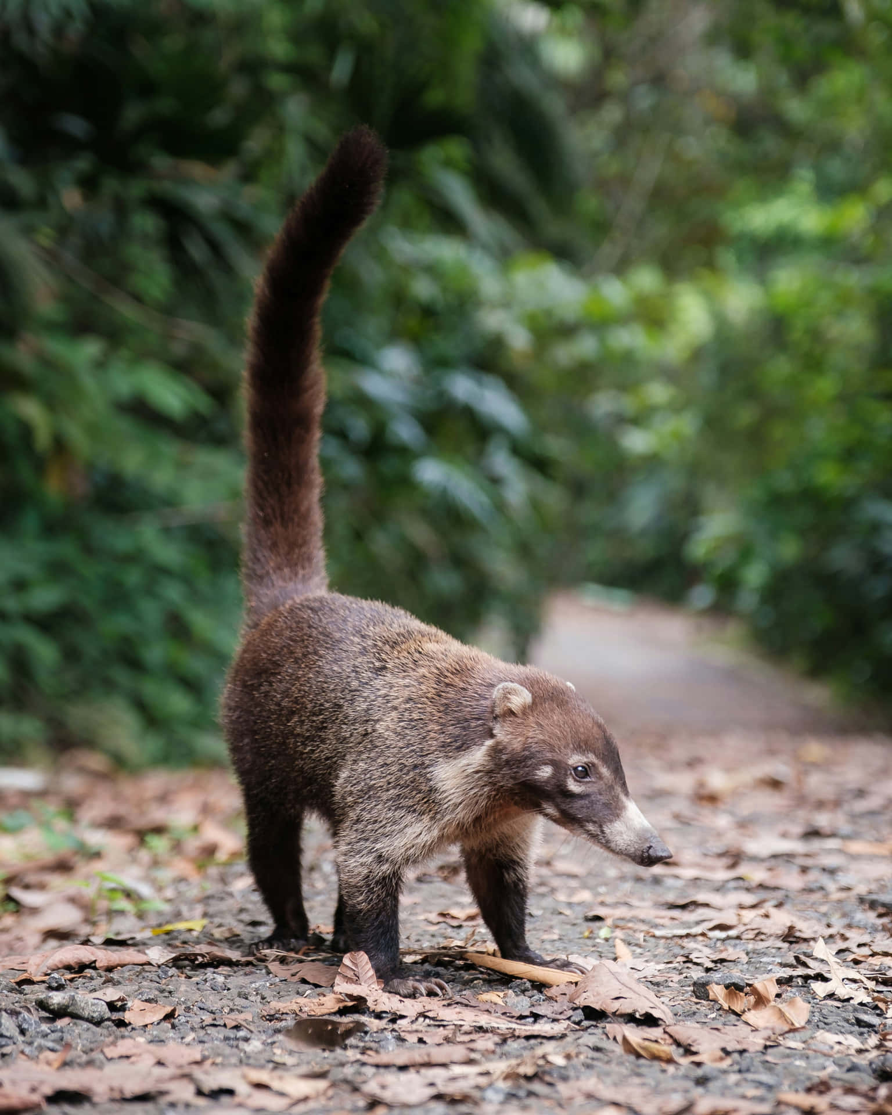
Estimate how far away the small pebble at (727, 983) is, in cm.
292.9
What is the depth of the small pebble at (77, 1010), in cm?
271.9
